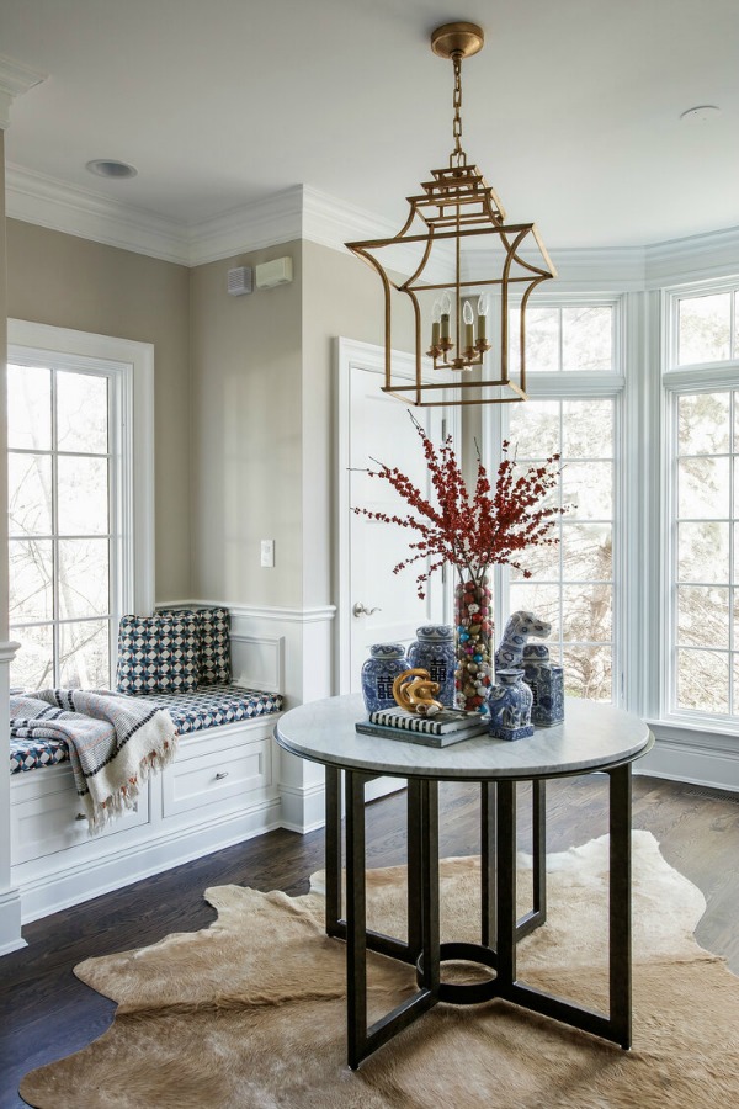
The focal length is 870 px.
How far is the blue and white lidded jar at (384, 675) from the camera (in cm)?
234.2
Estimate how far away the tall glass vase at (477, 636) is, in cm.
230.7
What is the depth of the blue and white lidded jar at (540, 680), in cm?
231.6
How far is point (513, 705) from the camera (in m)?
2.17
